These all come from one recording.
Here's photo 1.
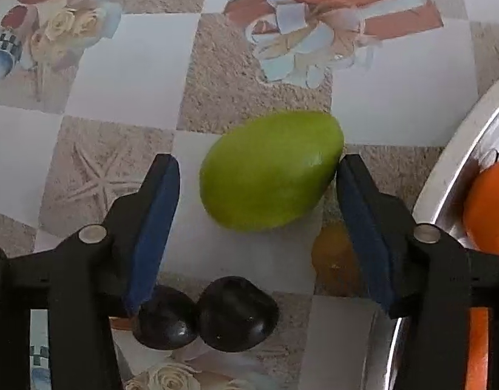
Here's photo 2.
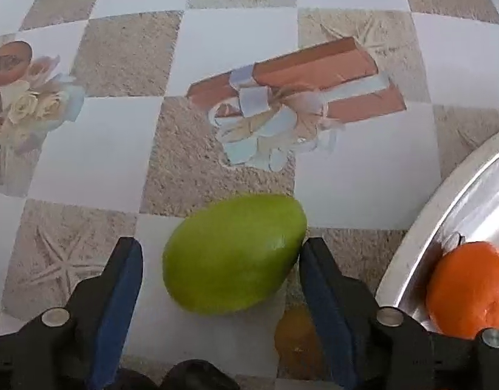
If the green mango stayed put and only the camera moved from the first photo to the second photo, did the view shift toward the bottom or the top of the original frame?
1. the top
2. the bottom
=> 1.
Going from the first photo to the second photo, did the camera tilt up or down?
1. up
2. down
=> 1.
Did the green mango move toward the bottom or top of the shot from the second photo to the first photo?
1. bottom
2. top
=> 2.
